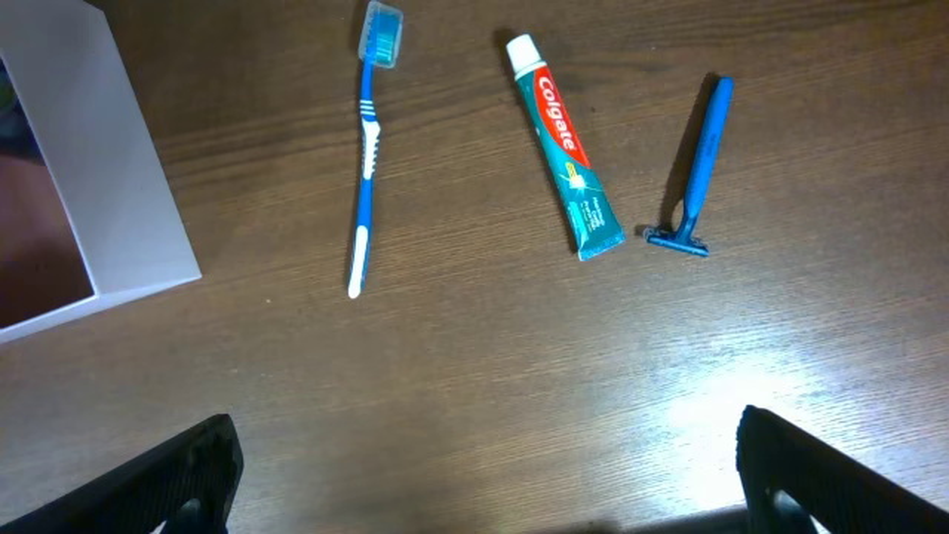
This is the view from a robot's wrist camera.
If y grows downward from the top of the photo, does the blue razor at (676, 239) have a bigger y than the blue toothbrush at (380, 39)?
yes
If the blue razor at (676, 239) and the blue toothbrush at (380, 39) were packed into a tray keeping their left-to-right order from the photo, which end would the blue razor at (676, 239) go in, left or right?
right
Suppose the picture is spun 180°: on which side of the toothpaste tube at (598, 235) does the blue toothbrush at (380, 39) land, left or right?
right
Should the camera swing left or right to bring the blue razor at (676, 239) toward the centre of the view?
right
